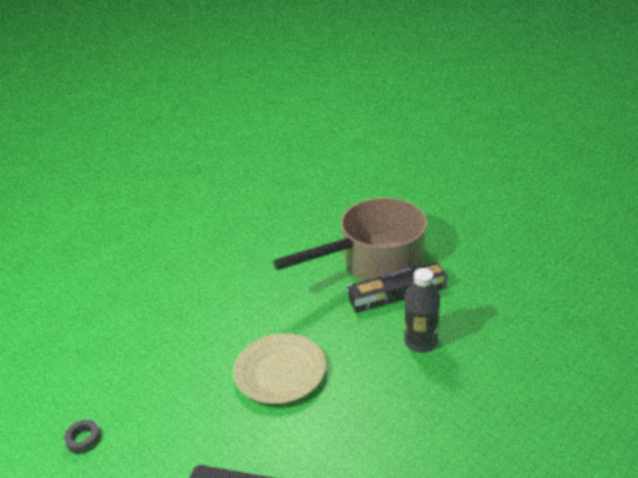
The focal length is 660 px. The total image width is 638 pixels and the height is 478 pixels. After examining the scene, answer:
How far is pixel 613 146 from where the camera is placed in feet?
5.50

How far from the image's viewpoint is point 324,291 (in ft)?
4.27

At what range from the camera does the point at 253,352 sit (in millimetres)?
1167

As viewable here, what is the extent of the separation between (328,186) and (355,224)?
24.2 centimetres

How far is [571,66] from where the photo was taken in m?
2.10

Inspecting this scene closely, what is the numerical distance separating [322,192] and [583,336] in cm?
68.9

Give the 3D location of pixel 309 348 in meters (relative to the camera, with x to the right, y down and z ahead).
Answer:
(-0.017, 0.191, 1.164)

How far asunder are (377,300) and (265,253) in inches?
11.49

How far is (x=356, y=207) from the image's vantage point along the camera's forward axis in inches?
53.99

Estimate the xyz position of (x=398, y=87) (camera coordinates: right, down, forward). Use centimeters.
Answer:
(24.7, -47.0, 203.7)

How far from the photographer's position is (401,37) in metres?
2.38

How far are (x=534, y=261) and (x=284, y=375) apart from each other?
0.57 meters

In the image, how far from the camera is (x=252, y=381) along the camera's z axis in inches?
44.22

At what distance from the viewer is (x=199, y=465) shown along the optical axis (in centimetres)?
99.5

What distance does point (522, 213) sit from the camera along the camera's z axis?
1466 millimetres

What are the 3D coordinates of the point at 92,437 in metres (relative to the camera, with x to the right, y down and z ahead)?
(-0.345, 0.304, 1.040)
